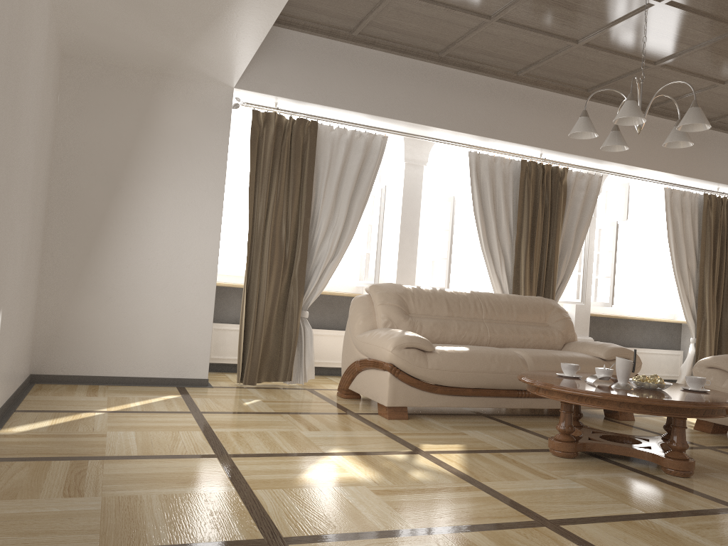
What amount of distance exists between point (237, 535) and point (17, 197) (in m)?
2.11

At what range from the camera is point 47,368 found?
4.37 m

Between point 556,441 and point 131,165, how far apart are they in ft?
11.2

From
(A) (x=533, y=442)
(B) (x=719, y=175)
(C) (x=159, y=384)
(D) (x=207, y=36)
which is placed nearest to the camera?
(A) (x=533, y=442)

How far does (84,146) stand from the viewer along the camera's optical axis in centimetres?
447

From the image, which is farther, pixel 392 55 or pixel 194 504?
pixel 392 55

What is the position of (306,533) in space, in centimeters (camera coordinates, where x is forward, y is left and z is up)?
(199, 18, -82)

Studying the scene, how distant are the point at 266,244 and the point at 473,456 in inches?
99.7

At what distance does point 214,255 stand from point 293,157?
41.1 inches

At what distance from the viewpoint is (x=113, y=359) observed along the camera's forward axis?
14.9ft

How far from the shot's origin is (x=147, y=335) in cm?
462

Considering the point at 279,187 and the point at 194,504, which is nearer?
the point at 194,504

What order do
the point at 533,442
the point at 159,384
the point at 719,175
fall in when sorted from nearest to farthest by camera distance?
the point at 533,442 → the point at 159,384 → the point at 719,175

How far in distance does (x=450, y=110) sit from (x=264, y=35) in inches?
87.1

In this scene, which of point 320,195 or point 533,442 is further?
point 320,195

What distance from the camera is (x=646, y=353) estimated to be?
7407 millimetres

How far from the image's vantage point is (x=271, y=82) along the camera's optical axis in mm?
4980

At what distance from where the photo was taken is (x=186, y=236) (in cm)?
473

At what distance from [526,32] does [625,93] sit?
1726 mm

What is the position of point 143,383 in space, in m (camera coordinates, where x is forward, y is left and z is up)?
(4.60, 1.61, -0.81)

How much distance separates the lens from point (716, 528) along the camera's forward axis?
7.76ft

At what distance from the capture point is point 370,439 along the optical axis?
3.42 metres

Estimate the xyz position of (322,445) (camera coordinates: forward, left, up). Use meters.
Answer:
(3.19, 0.21, -0.87)
